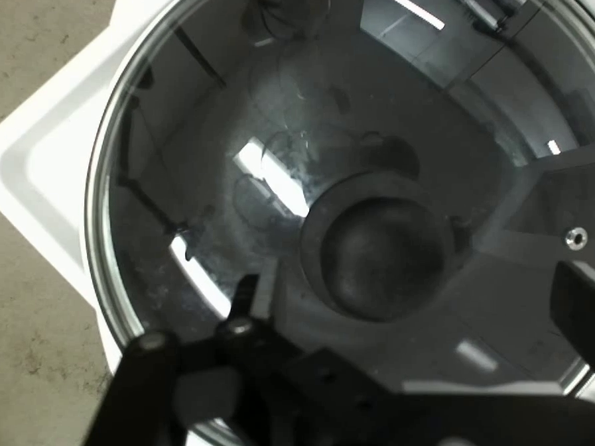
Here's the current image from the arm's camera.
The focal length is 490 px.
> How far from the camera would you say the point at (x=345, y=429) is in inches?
3.1 inches
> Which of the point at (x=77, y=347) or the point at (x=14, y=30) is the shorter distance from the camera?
the point at (x=14, y=30)
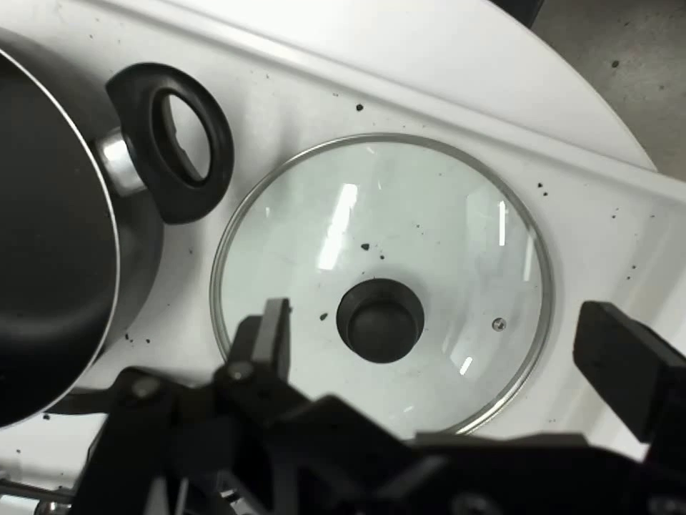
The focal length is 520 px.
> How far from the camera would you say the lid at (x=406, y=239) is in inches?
14.8 inches
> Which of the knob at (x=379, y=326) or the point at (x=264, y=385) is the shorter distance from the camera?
the point at (x=264, y=385)
